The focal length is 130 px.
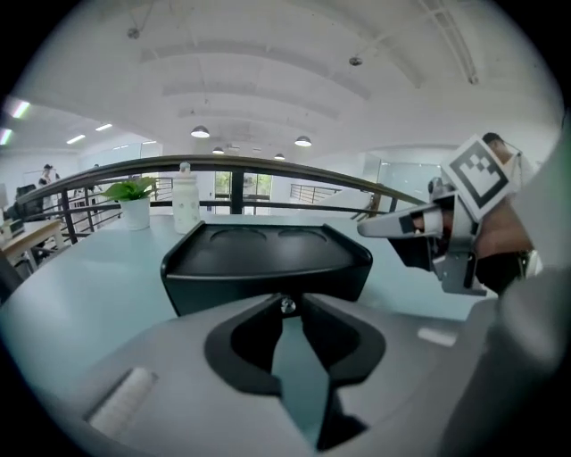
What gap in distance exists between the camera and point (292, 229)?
256 millimetres

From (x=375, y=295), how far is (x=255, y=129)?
266.96 inches

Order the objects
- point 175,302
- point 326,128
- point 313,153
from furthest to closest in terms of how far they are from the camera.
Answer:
point 313,153 → point 326,128 → point 175,302

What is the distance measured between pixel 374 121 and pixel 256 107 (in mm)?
3805

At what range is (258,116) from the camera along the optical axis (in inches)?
163.92

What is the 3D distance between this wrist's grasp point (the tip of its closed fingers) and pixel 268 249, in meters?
0.081

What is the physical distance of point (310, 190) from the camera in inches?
241.17

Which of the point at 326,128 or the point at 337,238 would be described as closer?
the point at 337,238

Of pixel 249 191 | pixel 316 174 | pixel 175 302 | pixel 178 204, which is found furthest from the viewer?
pixel 249 191

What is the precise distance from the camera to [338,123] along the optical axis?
4.048 metres

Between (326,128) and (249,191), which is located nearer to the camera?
(326,128)

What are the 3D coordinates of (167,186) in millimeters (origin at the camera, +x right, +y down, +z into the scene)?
(-4940, -1654, 4159)

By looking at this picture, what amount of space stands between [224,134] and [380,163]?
6800 mm

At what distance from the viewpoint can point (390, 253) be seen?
377 millimetres

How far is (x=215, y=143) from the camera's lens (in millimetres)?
5416

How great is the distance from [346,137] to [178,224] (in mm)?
5241

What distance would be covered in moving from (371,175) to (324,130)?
267.8cm

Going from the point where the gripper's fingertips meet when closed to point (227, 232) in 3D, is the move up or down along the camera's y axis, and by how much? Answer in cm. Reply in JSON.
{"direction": "up", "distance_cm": 4.6}

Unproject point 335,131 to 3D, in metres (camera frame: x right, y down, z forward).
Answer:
(1.685, -3.619, 4.277)

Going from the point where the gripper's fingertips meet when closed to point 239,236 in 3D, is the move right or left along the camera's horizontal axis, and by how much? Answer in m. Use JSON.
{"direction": "left", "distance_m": 0.087}

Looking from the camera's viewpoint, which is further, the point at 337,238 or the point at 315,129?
the point at 315,129

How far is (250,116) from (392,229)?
6.049 m

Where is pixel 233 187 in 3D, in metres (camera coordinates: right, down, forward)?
(-0.297, -0.209, 0.652)

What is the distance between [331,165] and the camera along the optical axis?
16.048 feet

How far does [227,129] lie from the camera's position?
485.6 cm

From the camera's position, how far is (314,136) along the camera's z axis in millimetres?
5451

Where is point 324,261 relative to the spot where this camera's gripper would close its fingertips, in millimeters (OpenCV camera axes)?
(34, -12, 54)
